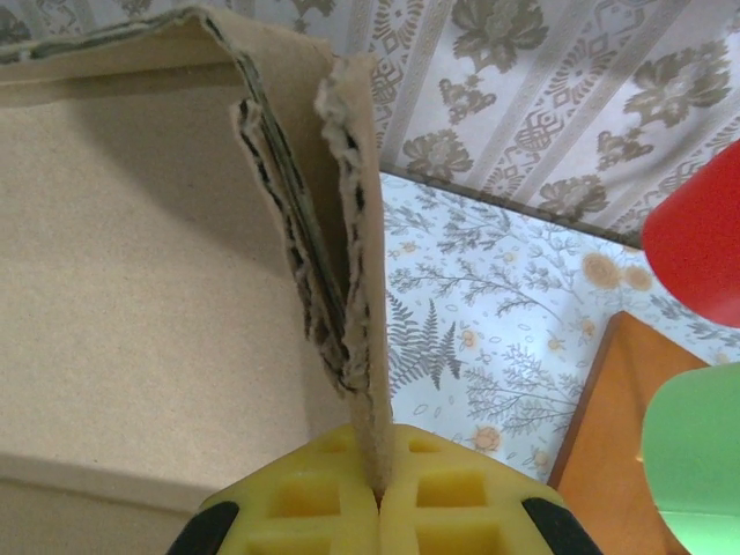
Prompt: Tell me whether point x=693, y=232 is closer to the camera than point x=119, y=311.
Response: no

Prompt: Tell me whether point x=464, y=110 is closer to the camera than point x=88, y=365.
Response: no

Prompt: Tell me whether point x=646, y=26 is closer to the camera than point x=161, y=302.
Response: no

Prompt: Estimate the distance from the camera to point x=182, y=197. Report lengths in inches. Leave out the unit.
Response: 4.5

Prompt: Taking depth into account, what's the distance between point x=182, y=197 and point x=88, y=365? Report lengths in inches. Leave out the unit.
Response: 2.3

Prompt: What is the true 3D distance from point x=161, y=302 to point x=693, y=232? Report lengths in inches. Leave out the unit.
Response: 9.3

